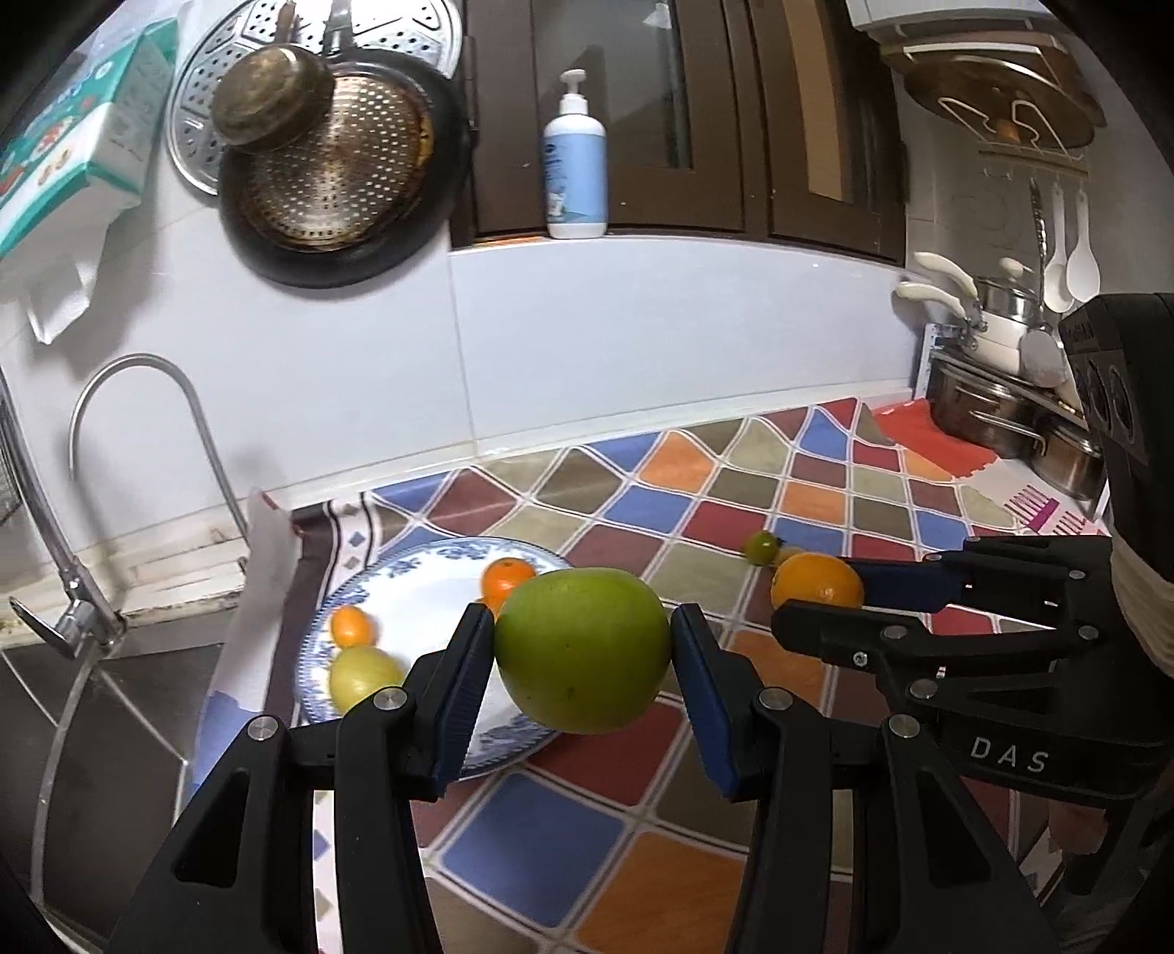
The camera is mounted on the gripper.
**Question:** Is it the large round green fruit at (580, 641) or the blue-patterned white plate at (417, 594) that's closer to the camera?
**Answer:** the large round green fruit

